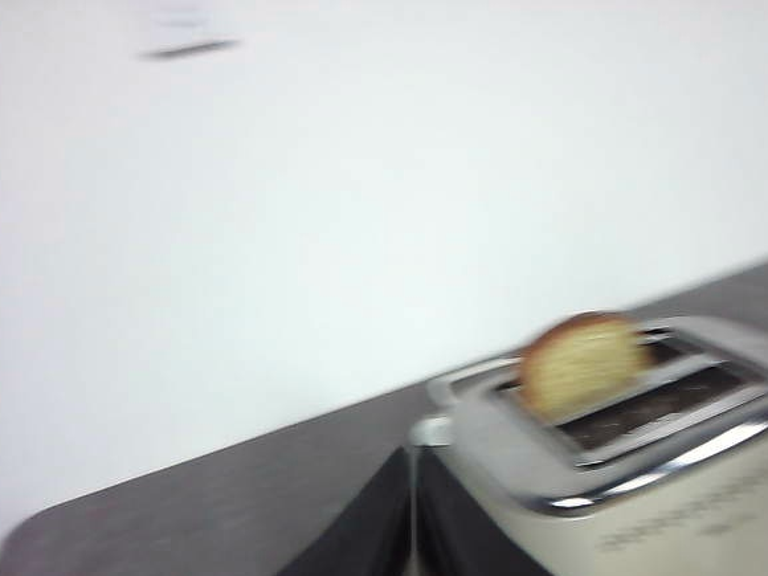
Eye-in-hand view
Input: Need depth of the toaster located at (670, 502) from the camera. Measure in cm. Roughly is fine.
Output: ~35 cm
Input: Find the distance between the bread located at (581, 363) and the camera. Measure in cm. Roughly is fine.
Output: ~43 cm
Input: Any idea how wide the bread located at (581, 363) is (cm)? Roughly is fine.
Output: ~6 cm
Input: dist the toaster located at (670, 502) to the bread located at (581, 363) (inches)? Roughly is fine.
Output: ~5 in
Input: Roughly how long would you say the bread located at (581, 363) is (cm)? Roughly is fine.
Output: ~10 cm
